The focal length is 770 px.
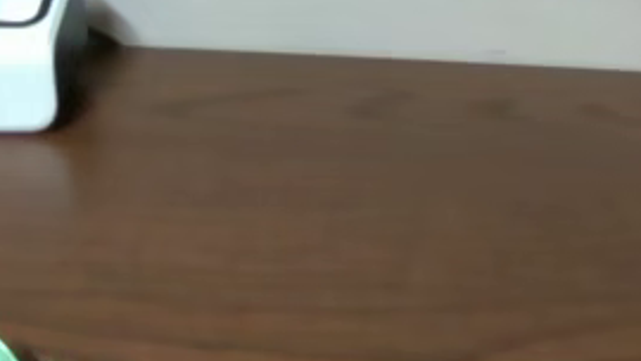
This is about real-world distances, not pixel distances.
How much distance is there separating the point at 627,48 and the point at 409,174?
0.243 m

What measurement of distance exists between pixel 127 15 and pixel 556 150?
337mm

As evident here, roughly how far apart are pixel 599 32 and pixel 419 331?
0.338m

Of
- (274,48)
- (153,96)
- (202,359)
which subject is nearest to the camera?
(202,359)

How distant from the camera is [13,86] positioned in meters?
0.471

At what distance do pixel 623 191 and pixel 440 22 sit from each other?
0.206 m

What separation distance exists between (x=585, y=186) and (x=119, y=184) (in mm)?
272

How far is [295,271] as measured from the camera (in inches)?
15.10

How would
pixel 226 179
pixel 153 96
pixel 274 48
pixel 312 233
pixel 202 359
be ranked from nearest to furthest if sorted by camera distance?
1. pixel 202 359
2. pixel 312 233
3. pixel 226 179
4. pixel 153 96
5. pixel 274 48

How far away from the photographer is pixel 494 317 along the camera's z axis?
1.168 ft

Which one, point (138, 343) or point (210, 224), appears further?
point (210, 224)

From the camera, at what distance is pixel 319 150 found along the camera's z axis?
48.4cm

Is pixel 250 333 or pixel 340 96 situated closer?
pixel 250 333

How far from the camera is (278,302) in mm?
365

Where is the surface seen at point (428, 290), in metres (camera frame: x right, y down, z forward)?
(0.053, 0.053, 0.371)

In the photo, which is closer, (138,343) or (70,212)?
(138,343)

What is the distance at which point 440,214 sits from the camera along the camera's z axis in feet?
1.397

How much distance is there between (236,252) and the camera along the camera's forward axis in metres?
0.397

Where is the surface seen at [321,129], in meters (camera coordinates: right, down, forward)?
(0.002, -0.034, 0.508)

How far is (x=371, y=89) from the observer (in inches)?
21.95

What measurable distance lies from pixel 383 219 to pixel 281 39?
0.757 ft

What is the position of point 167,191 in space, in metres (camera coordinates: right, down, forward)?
(-0.085, 0.006, 0.443)

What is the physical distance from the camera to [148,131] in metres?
0.502
